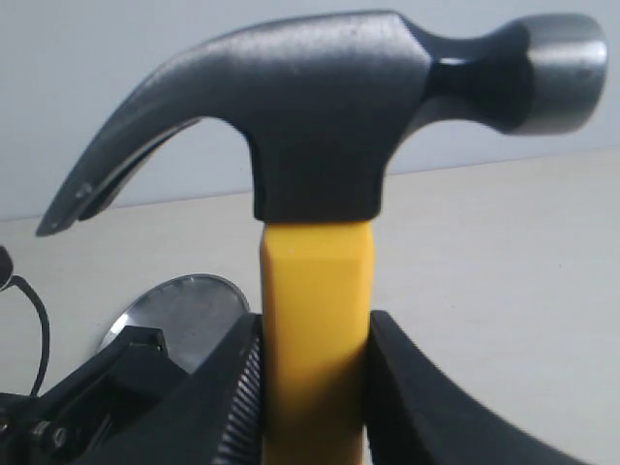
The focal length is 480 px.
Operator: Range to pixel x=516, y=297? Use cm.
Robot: 49.5 cm
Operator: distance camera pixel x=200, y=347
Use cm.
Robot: 58.0 cm
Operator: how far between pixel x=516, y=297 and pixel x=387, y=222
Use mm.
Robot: 191 mm
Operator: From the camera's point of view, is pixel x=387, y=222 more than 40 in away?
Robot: no
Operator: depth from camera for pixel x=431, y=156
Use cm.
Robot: 65.6 cm
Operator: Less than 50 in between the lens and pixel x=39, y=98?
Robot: yes
